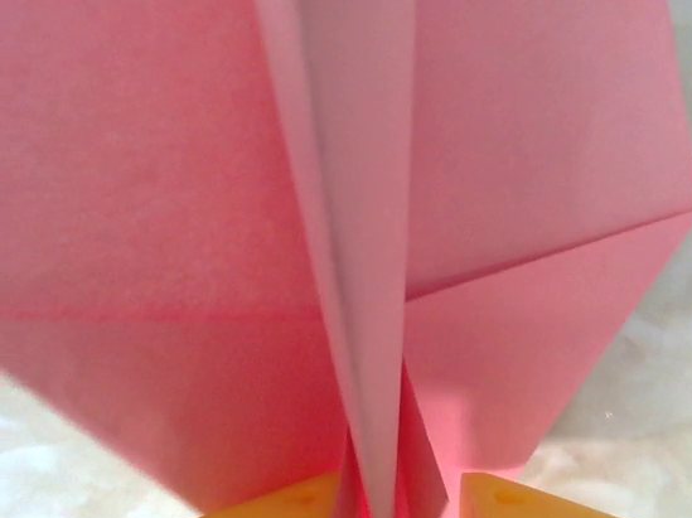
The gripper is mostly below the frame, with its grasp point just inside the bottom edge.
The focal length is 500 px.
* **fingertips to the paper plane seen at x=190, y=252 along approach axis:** 1.2 cm
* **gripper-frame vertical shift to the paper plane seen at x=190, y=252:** 4.4 cm up
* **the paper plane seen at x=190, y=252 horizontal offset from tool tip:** 3.7 cm to the left
